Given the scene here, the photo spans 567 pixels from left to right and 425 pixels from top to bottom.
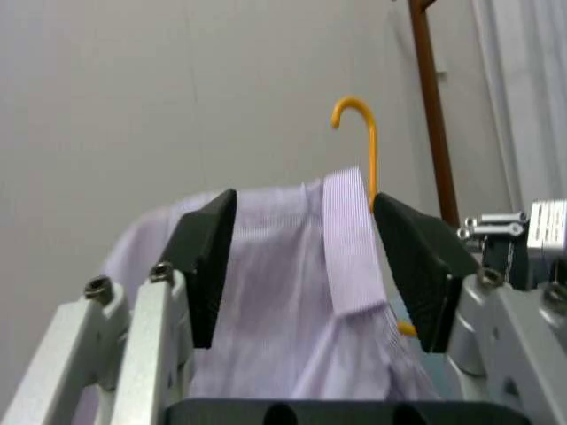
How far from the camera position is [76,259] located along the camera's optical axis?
24.01 inches

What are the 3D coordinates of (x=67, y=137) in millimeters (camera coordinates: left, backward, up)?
(465, -620, 125)

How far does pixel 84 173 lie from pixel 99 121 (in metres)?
0.09

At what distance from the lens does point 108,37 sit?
0.64m

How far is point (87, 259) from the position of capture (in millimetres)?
616

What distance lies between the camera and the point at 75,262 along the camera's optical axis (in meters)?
0.61

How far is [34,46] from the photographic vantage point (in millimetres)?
591

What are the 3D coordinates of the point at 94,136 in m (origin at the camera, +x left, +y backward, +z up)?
(0.414, -0.632, 0.128)

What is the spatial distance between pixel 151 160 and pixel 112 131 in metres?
0.10

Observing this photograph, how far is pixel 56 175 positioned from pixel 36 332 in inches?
9.59

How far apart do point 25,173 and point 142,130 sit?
0.24m

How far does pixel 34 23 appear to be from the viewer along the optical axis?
59.0 centimetres

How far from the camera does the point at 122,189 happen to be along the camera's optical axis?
64.4 centimetres

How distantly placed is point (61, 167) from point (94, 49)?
0.687 ft

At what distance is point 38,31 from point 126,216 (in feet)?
1.09

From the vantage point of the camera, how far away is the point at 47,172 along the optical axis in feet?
1.99

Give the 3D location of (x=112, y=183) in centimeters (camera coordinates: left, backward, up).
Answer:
(37.8, -63.8, 5.1)

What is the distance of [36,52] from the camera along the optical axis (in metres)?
0.59
